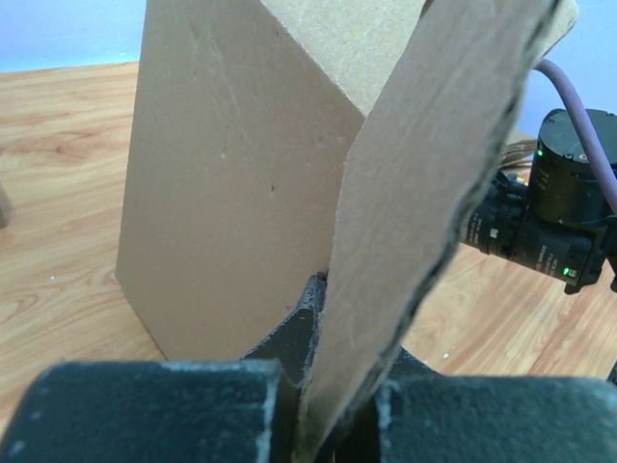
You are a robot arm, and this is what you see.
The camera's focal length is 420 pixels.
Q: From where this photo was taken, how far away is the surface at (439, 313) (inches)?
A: It's 17.5 in away.
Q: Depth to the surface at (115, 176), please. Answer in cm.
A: Depth: 45.1 cm.
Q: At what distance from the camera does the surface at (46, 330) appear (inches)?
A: 13.0 in, roughly.
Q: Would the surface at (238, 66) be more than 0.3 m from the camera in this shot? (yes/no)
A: no
